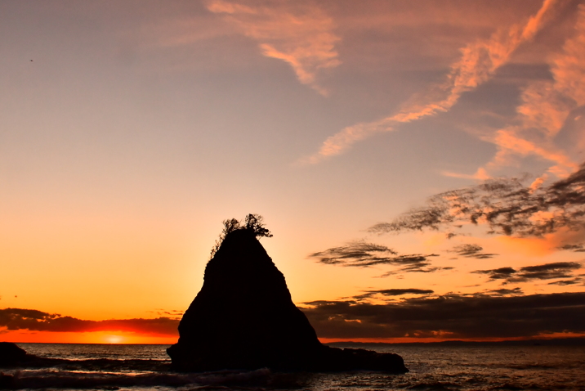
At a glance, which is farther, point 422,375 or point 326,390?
point 422,375

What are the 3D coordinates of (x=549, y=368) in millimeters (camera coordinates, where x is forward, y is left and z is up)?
(53708, -33414, -22545)

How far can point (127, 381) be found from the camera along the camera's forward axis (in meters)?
33.8

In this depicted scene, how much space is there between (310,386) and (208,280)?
19162 millimetres

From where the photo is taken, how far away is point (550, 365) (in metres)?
61.2

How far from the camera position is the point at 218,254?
48343 mm

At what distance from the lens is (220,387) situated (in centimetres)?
3019

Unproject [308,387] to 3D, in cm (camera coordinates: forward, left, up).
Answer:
(3055, -123, -1355)

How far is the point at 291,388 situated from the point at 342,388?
11.8 feet

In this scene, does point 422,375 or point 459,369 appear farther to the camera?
point 459,369

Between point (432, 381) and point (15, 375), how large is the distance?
31675 mm

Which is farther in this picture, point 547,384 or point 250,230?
point 250,230

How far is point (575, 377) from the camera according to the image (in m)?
39.4

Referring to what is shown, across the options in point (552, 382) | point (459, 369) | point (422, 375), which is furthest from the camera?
point (459, 369)

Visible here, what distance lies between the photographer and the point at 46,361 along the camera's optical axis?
178 feet

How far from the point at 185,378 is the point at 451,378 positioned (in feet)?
79.7

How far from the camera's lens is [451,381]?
3640 centimetres

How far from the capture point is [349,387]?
30.8m

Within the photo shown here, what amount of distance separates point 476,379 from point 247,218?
28877 millimetres

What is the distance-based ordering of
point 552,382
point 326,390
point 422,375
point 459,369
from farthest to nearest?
1. point 459,369
2. point 422,375
3. point 552,382
4. point 326,390

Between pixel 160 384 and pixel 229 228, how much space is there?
20875mm

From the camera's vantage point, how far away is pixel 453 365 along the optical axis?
64758mm

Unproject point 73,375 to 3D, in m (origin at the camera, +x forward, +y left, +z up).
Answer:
(35.51, 16.94, -14.18)
